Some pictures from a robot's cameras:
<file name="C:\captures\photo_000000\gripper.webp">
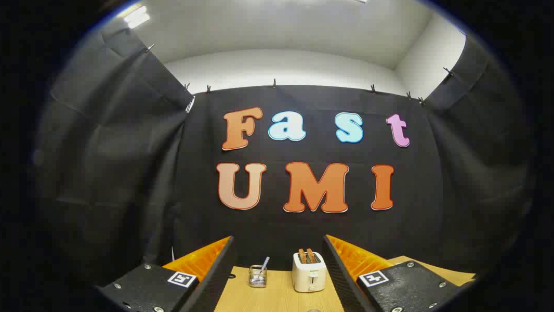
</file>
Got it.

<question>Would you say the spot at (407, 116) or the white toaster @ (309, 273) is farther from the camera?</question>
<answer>the spot at (407, 116)</answer>
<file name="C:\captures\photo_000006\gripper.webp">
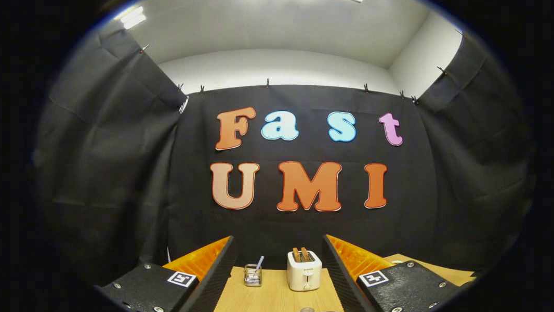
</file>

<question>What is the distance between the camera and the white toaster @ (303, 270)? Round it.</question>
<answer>45 cm</answer>
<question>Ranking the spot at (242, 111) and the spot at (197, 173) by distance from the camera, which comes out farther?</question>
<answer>the spot at (242, 111)</answer>
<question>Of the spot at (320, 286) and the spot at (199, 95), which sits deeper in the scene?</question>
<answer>the spot at (199, 95)</answer>
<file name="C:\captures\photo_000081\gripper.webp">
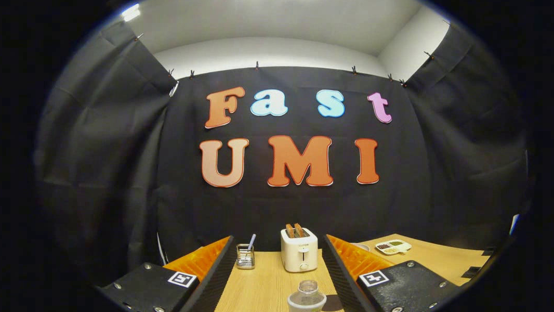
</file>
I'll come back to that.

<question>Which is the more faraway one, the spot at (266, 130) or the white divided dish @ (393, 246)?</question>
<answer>the spot at (266, 130)</answer>
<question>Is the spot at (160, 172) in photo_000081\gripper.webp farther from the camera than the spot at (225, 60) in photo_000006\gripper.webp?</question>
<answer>no</answer>
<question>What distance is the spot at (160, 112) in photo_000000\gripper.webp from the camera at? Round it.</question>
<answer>86 cm</answer>
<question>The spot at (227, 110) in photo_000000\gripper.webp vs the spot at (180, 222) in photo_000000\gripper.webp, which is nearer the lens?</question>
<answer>the spot at (180, 222) in photo_000000\gripper.webp</answer>
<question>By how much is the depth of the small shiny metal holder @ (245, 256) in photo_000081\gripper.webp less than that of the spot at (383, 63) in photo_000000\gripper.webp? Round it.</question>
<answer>183 cm</answer>
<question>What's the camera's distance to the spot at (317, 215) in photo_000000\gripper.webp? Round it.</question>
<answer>78 cm</answer>
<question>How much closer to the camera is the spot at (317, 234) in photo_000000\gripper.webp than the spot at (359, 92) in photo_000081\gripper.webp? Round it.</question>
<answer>32 cm</answer>
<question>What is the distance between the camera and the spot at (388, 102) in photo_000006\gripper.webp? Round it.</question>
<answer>113 cm</answer>
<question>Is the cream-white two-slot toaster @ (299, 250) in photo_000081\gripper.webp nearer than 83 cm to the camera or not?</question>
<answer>yes</answer>
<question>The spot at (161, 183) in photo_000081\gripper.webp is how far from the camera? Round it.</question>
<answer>76 cm</answer>
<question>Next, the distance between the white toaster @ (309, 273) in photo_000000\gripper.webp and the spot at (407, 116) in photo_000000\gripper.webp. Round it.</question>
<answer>138 cm</answer>
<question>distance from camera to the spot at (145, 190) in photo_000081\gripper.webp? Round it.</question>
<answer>66 cm</answer>
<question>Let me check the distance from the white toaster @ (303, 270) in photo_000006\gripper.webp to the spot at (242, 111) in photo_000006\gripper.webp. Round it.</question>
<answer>106 cm</answer>
